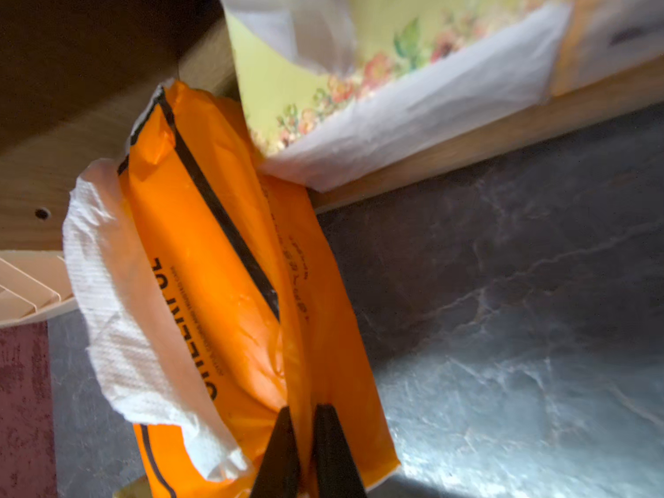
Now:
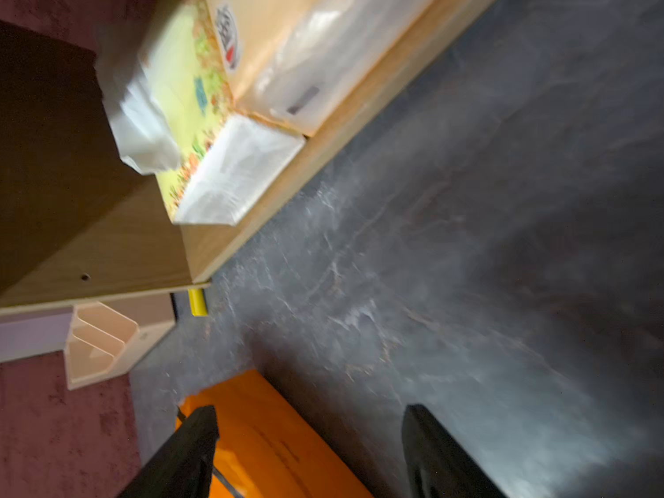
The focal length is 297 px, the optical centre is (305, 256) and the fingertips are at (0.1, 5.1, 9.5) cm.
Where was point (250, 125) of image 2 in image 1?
[554, 36]
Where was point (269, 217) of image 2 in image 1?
[374, 195]
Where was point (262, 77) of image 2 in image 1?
out of view
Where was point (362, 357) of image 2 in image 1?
[503, 427]
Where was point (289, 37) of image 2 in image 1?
out of view
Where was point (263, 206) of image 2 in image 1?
[381, 178]
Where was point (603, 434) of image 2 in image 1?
out of view
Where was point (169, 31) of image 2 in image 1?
out of view
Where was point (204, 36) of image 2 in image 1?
out of view
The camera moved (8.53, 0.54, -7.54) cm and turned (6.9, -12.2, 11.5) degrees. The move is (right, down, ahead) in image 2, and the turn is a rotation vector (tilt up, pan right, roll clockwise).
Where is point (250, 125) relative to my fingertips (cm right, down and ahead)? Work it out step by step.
In image 1: (554, 36)
Lens distortion: small
With the camera's turn undone = (554, 36) rotated by (-6.9, 12.2, -11.5) degrees = (595, -5)
Disparity in x = 595 - 250 = 345 px
Pixels from centre = 595 - 305 = 290 px
Depth = (focal length * move right - pixels from centre * move ahead) / disparity = (297 * 8.53 - 290 * (-7.54)) / 345 = (2533.41 - (-2186.6)) / 345 = 4720.01 / 345 = 13.7 cm
Right of the camera ~ -2.5 cm
Down from the camera ~ -5.6 cm
Offset = (right, down, depth) - fingertips = (-2.5, -5.6, 13.7) - (0.1, 5.1, 9.5) = (-2.6, -10.7, 4.2) cm
Is that point where the fingertips would close? no
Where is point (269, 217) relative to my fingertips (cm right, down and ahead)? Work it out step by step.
In image 1: (374, 195)
Lens distortion: small
With the camera's turn undone = (374, 195) rotated by (-6.9, 12.2, -11.5) degrees = (431, 209)
Disparity in x = 431 - 269 = 162 px
Pixels from centre = 431 - 305 = 126 px
Depth = (focal length * move right - pixels from centre * move ahead) / disparity = (297 * 8.53 - 126 * (-7.54)) / 162 = (2533.41 - (-950.04)) / 162 = 3483.45 / 162 = 21.5 cm
Right of the camera ~ -2.6 cm
Down from the camera ~ -2.6 cm
Offset = (right, down, depth) - fingertips = (-2.6, -2.6, 21.5) - (0.1, 5.1, 9.5) = (-2.7, -7.7, 12.0) cm
Is that point where the fingertips would close? no
